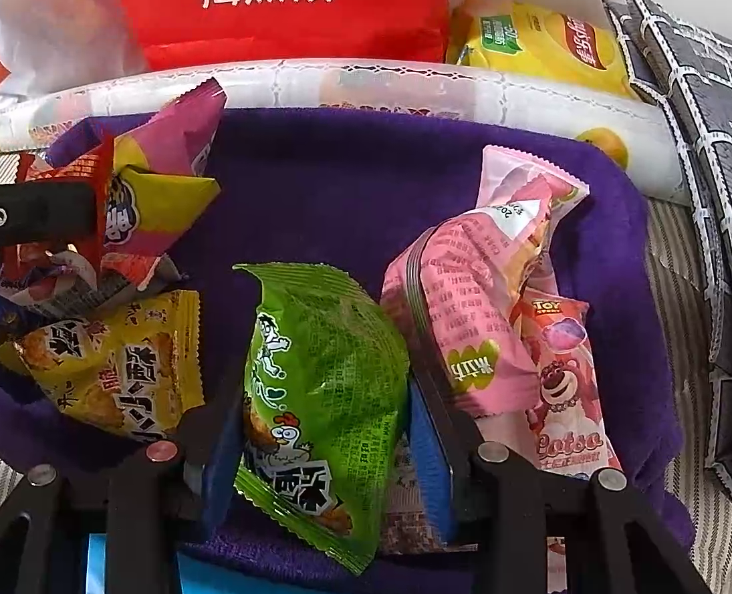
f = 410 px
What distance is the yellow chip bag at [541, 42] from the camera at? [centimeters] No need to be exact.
23 cm.
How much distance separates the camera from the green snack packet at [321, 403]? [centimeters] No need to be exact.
9 cm.
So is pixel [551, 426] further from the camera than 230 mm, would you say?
No.
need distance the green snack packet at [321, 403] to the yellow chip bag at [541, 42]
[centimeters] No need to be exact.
28 cm.
